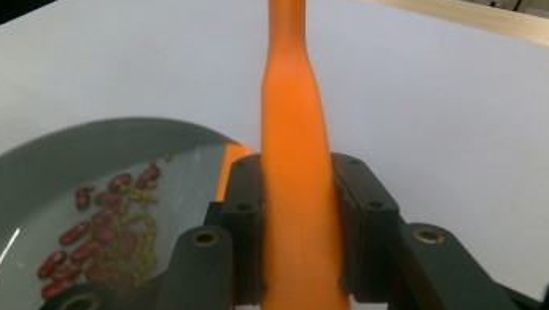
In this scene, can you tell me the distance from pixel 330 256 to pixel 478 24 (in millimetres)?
389

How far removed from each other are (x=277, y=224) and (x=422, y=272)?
39 mm

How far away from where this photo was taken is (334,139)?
0.804 ft

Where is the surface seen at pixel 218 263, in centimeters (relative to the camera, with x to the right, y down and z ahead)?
(-1.0, 2.0, 6.3)

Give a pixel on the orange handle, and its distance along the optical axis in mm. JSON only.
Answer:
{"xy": [296, 202], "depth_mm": 93}

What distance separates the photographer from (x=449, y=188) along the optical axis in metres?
0.21

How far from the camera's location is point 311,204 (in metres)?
0.09

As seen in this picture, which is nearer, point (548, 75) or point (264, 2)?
point (548, 75)

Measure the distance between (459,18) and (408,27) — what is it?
87 millimetres

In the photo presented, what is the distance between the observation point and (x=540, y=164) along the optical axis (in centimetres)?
22.4

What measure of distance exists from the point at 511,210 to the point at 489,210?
0.01m

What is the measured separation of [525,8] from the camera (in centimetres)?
121.0

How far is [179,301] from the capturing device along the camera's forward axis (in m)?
0.05

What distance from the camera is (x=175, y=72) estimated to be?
0.31 meters

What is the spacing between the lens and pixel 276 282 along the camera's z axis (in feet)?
0.27

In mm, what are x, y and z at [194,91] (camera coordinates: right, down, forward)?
(-67, -53, 288)

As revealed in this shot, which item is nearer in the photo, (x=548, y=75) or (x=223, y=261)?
(x=223, y=261)

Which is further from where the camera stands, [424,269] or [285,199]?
[285,199]
